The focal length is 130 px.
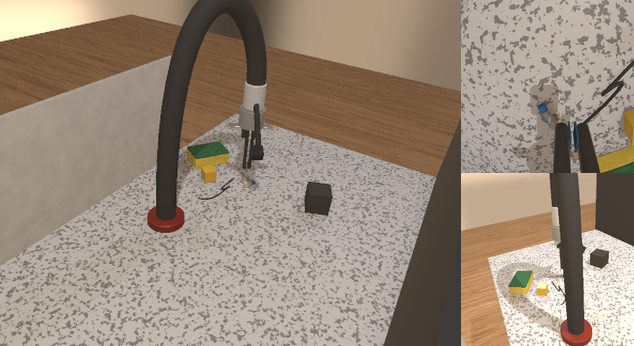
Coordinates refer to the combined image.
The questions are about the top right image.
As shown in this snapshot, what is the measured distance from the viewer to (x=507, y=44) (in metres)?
0.138

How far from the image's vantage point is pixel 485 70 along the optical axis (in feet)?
0.496

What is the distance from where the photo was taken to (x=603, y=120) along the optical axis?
0.538 feet

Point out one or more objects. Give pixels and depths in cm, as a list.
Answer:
- pencil [547, 115]: 15.6 cm
- sponge [626, 160]: 15.9 cm

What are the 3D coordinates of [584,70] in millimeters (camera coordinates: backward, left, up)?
(-141, -40, 18)

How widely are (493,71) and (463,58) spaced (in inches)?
1.90

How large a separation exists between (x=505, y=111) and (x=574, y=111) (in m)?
0.089

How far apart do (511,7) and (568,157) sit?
5.64 inches

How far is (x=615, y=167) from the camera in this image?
0.158 metres

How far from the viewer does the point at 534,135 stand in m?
0.183

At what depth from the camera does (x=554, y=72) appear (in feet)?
0.477

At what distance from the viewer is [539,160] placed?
8.11 inches

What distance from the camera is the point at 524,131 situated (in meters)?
0.181

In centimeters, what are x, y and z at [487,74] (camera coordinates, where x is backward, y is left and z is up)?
(-15.3, 7.4, 1.5)

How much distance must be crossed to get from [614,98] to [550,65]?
8.7 centimetres
